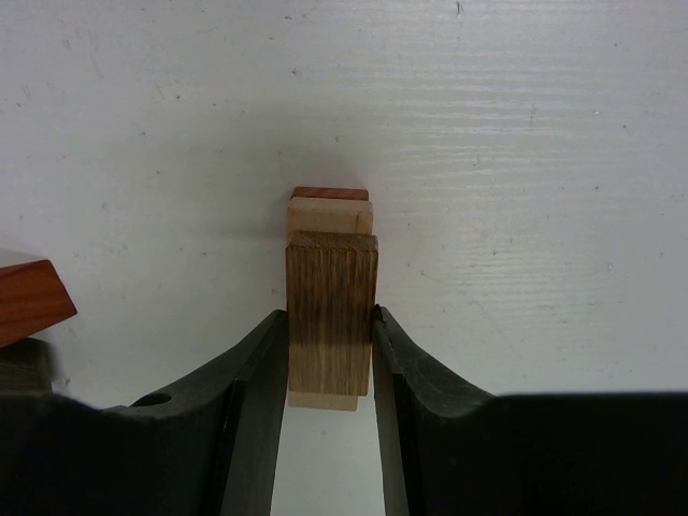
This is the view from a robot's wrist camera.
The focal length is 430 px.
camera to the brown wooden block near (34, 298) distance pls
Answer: Around 187 mm.
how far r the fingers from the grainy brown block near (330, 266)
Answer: Around 23 mm.
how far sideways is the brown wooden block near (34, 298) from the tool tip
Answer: 133 mm to the left.
